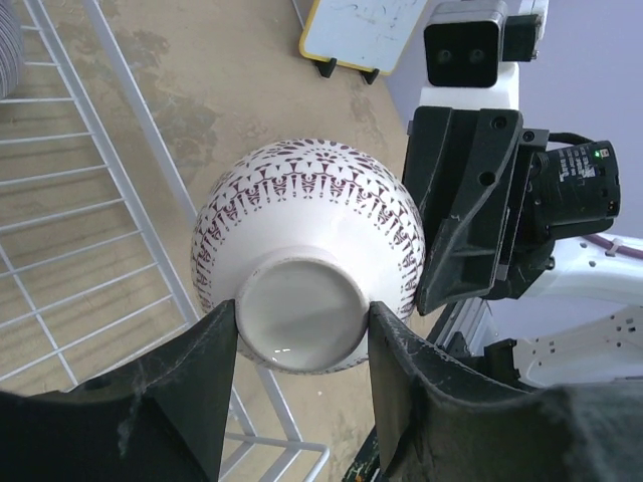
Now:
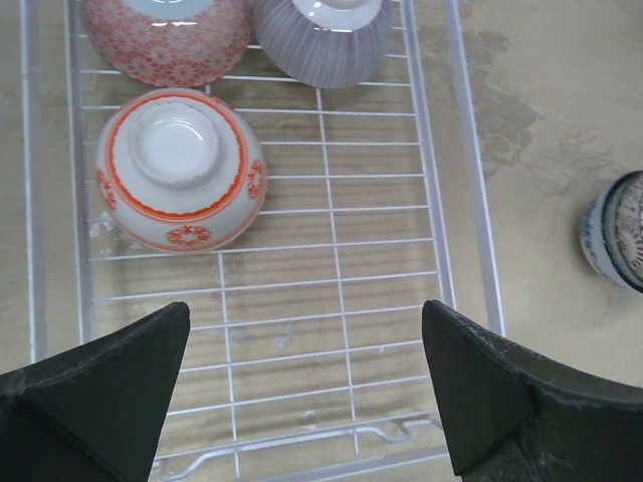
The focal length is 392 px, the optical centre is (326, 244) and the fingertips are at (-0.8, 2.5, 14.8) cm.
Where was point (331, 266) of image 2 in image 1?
[37, 333]
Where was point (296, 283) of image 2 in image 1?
out of view
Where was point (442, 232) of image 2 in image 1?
[163, 253]
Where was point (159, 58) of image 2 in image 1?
out of view
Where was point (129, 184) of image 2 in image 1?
out of view
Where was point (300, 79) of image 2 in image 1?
out of view
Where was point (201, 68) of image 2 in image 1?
out of view
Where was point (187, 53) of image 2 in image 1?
out of view
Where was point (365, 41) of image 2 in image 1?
out of view
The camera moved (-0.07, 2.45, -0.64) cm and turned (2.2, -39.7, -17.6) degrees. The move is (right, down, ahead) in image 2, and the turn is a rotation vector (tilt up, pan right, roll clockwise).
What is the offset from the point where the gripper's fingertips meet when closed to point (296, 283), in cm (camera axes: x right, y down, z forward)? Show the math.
In image 1: out of view, so can't triangulate
Depth ~ 32.8 cm
Right of the camera = (x - centre x) * depth / focal length = (296 - 326) * 32.8 / 392 = -2.5 cm
Down from the camera = (y - centre y) * depth / focal length = (283 - 244) * 32.8 / 392 = 3.3 cm
Offset = (right, down, depth) - fingertips = (-2.5, 3.3, 32.8) - (-0.8, 2.5, 14.8) = (-1.7, 0.8, 18.0) cm
Would the fingertips close on that exact spot? no
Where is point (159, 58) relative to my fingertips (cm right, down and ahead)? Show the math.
In image 1: out of view, so can't triangulate
Depth ~ 25.3 cm
Right of the camera ~ -10.9 cm
Down from the camera ~ -12.1 cm
Offset = (right, down, depth) - fingertips = (-10.9, -12.1, 25.3) - (-0.8, 2.5, 14.8) = (-10.1, -14.6, 10.5) cm
Would the fingertips close on that exact spot? no
